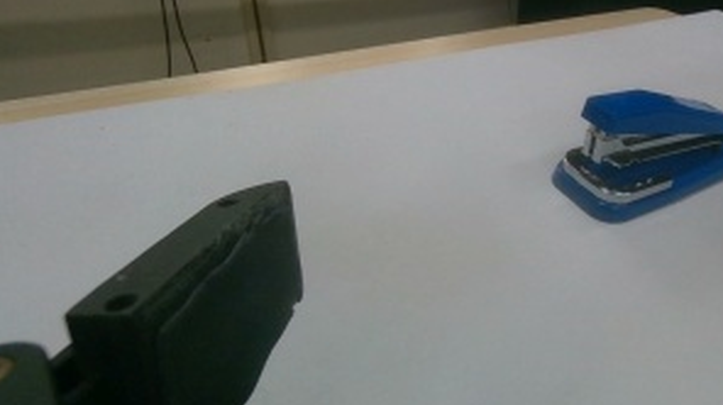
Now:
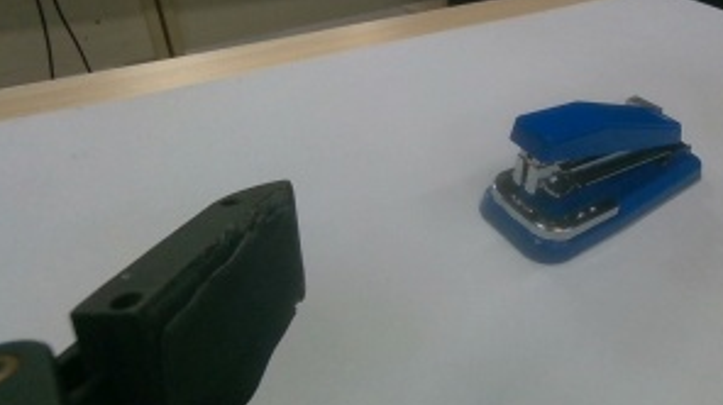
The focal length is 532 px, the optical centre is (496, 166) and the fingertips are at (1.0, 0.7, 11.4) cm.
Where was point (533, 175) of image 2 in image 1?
[599, 147]
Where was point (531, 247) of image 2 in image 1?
[594, 208]
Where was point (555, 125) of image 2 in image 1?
[620, 104]
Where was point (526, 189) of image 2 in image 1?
[593, 159]
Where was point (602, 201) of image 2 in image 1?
[658, 175]
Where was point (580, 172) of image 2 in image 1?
[639, 150]
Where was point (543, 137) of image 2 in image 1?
[609, 113]
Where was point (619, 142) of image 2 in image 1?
[675, 125]
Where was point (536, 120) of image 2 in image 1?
[603, 100]
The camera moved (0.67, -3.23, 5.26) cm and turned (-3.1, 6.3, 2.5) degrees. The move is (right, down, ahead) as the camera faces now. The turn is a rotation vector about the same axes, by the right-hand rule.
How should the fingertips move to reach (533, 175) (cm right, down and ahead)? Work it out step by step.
In image 1: (599, 147)
Lens distortion: small
With the camera's turn undone = (599, 147) rotated by (3.1, -6.3, -2.5) degrees = (538, 115)
Parallax in y = 115 − 175 = -60 px
Pixels from centre = 115 − 166 = -51 px
Depth = (focal length × move down − pixels from centre × move ahead) ÷ parallax = (532 × (-3.23) − (-51) × 5.26) ÷ (-60) = (-1718.36 − (-268.26)) ÷ (-60) = -1450.1 ÷ (-60) = 24.2 cm
Right of the camera = (x − centre x) × depth ÷ focal length = (533 − 496) × 24.2 ÷ 532 = 1.7 cm
Down from the camera = (y − centre y) × depth ÷ focal length = (175 − 166) × 24.2 ÷ 532 = 0.4 cm
From the fingertips = (right, down, depth) − fingertips = (1.7, 0.4, 24.2) − (1.0, 0.7, 11.4) = (0.7, -0.3, 12.8) cm
Would the fingertips close on that exact spot? no
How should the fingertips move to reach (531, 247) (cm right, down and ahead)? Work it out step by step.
In image 1: (594, 208)
Lens distortion: small
With the camera's turn undone = (594, 208) rotated by (3.1, -6.3, -2.5) degrees = (535, 176)
Parallax in y = 176 − 247 = -71 px
Pixels from centre = 176 − 166 = 10 px
Depth = (focal length × move down − pixels from centre × move ahead) ÷ parallax = (532 × (-3.23) − 10 × 5.26) ÷ (-71) = (-1718.36 − 52.6) ÷ (-71) = -1770.96 ÷ (-71) = 24.9 cm
Right of the camera = (x − centre x) × depth ÷ focal length = (531 − 496) × 24.9 ÷ 532 = 1.6 cm
Down from the camera = (y − centre y) × depth ÷ focal length = (247 − 166) × 24.9 ÷ 532 = 3.8 cm
From the fingertips = (right, down, depth) − fingertips = (1.6, 3.8, 24.9) − (1.0, 0.7, 11.4) = (0.6, 3.1, 13.5) cm
Would the fingertips close on that exact spot? no
